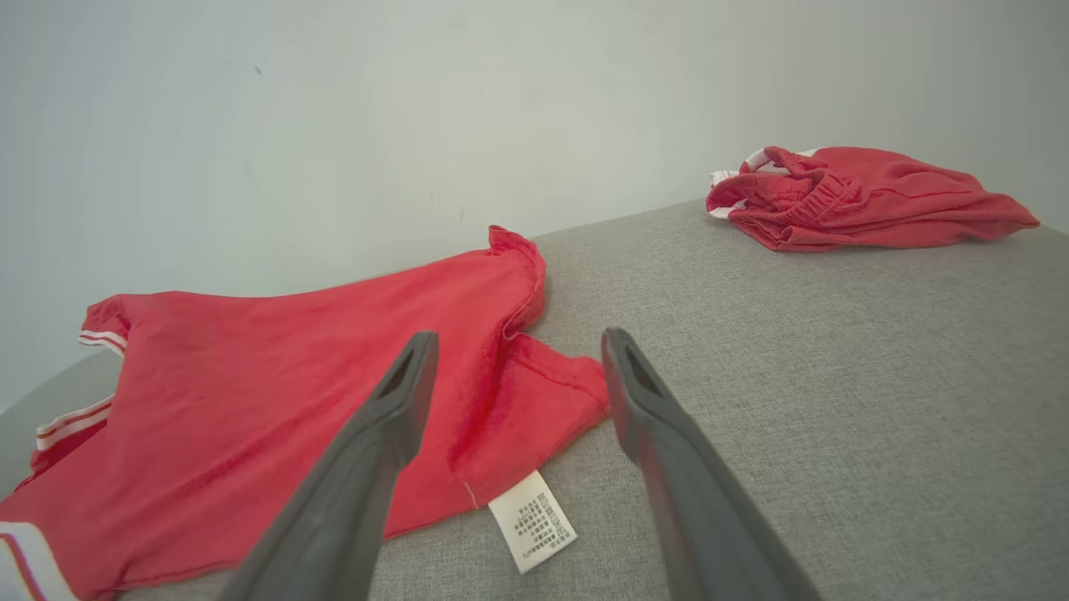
[request] Taking the garment at pixel 157,489 as the fixed target, in which direction, right or left, must the white printed label travel within the frame?
[reply] Left.
[request] Given a 1.3 centimetres finger opening, is the white printed label too wide?
[reply] Yep.
